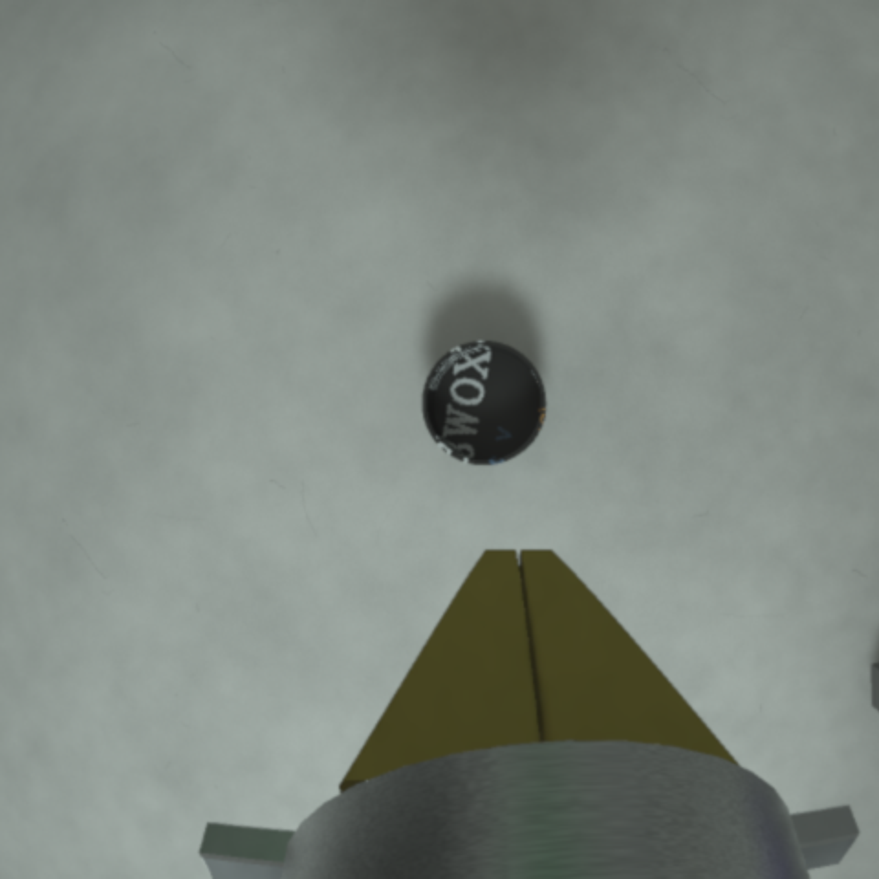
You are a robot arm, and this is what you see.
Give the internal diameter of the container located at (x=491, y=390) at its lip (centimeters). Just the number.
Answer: 3.5
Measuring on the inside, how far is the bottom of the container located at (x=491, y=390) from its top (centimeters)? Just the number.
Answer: 1.4
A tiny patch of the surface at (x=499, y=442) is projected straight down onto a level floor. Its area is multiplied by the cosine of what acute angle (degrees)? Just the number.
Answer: 0
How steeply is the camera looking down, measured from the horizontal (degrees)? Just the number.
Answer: 81
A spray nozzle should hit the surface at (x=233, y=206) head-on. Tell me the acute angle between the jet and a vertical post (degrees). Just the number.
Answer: 0
